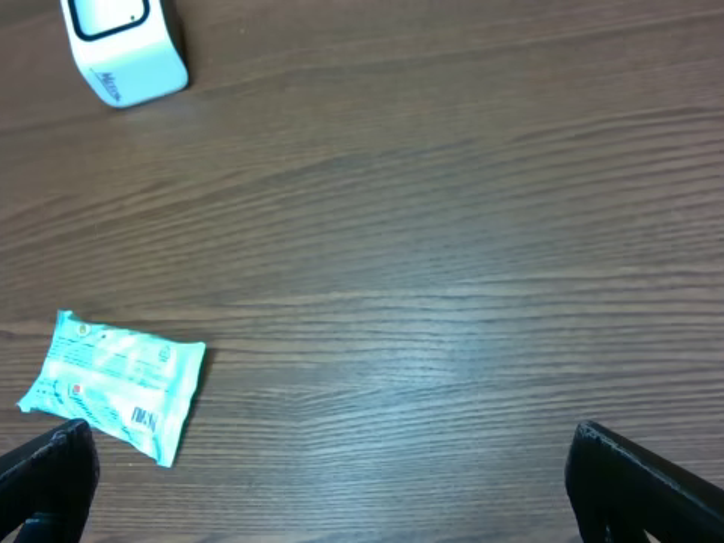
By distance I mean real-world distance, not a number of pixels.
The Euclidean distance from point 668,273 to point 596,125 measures 12.7 cm.
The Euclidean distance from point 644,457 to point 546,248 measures 30.2 cm.
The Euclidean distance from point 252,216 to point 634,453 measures 35.9 cm.
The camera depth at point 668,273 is 34.6 cm.
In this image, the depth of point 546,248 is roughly 36.3 cm.
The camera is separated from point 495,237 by 37.1 cm.
